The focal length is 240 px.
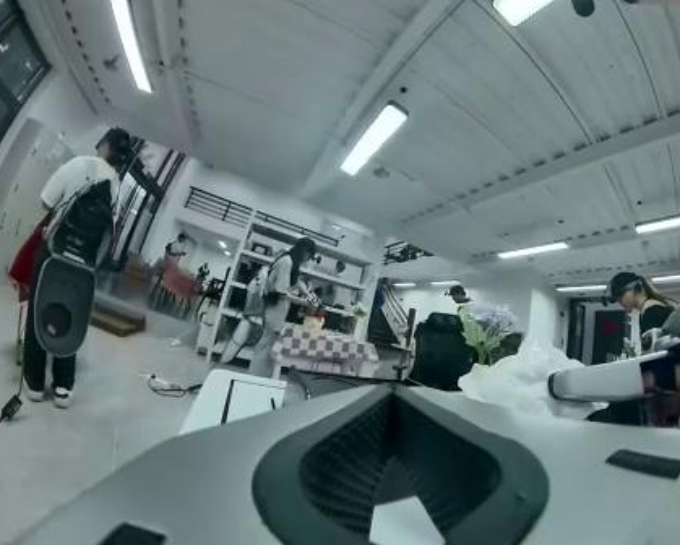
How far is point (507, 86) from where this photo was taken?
4.411 feet

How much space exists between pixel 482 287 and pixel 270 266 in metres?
4.484

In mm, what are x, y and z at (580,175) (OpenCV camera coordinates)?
(2603, -1077, 1772)

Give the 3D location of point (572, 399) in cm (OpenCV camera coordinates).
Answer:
(18.0, 11.0, 13.1)

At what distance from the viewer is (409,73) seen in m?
1.607

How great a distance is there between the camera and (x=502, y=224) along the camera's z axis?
11.124 feet

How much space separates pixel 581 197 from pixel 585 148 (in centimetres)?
93.6

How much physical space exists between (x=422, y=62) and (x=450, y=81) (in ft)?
0.936

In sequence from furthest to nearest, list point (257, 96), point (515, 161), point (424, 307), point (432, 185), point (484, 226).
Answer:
1. point (424, 307)
2. point (484, 226)
3. point (432, 185)
4. point (257, 96)
5. point (515, 161)

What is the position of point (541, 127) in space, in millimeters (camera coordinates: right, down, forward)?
(1767, -1344, 1526)

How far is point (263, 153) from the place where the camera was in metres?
3.458

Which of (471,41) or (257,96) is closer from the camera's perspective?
(471,41)

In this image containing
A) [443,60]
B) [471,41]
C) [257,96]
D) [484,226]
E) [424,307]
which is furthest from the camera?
[424,307]

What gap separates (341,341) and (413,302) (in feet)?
10.761

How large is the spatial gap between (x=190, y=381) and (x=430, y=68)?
11.429 feet

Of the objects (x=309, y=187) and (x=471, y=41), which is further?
(x=309, y=187)

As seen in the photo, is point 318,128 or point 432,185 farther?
point 432,185

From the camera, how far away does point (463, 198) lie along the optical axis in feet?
10.124

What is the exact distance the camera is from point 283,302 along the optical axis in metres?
2.072

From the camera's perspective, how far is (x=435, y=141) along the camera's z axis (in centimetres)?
227.6

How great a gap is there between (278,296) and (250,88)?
2189mm

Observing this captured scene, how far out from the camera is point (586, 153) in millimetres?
1436

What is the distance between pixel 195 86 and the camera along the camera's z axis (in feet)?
7.730
